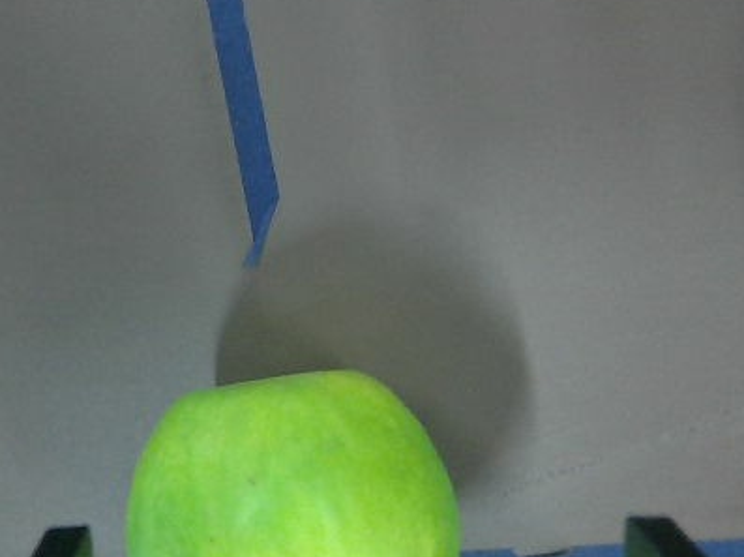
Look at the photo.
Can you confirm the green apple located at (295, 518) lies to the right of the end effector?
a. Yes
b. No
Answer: b. No
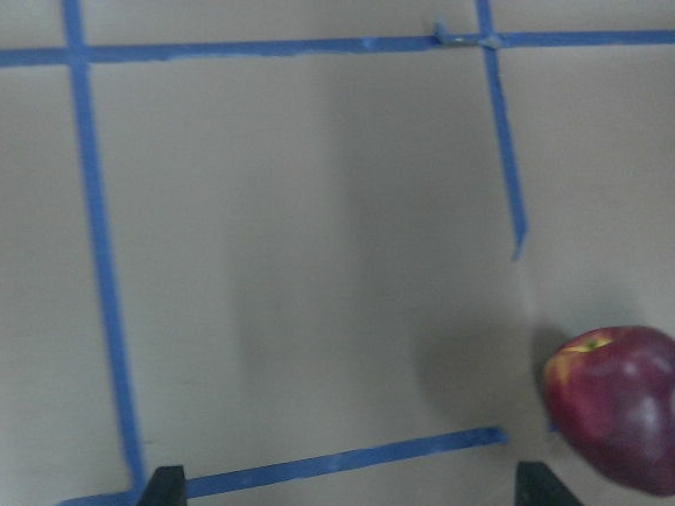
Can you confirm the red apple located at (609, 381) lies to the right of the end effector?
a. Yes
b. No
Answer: a. Yes
